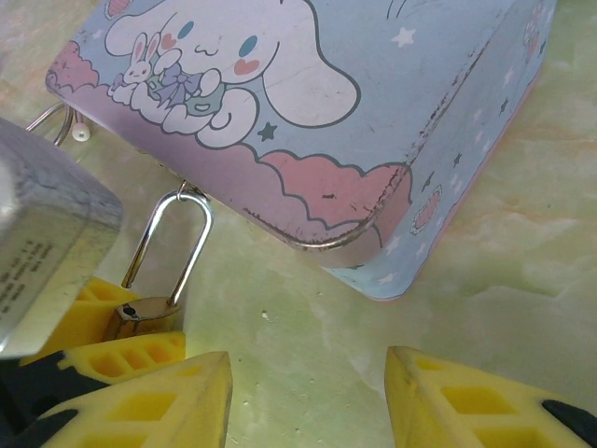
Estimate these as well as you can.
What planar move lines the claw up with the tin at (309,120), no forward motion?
0.0 cm to the right, 5.7 cm up.

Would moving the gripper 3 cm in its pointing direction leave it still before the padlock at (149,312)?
Yes.

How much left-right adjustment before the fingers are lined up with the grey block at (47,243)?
5.1 cm to the left.

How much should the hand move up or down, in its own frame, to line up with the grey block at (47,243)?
3.9 cm up.

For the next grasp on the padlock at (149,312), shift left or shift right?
Left.

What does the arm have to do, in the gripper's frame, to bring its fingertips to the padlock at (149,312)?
6.7 cm to the left, 2.8 cm down, 5.7 cm forward.

